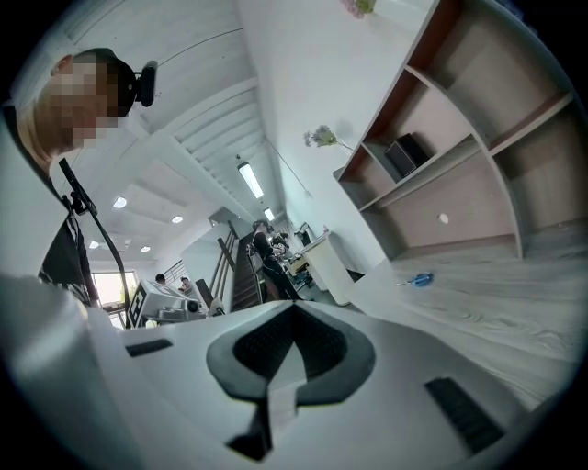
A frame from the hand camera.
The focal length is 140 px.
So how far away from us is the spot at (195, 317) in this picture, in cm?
I'd estimate 14.6 cm.
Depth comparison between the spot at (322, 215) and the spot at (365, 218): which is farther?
The spot at (322, 215) sits farther back.
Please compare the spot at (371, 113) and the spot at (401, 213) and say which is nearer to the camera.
The spot at (371, 113) is nearer the lens.
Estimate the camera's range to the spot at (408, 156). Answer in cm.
Depth: 30.6 cm.
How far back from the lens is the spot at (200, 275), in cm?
I'd say 246.3 cm.
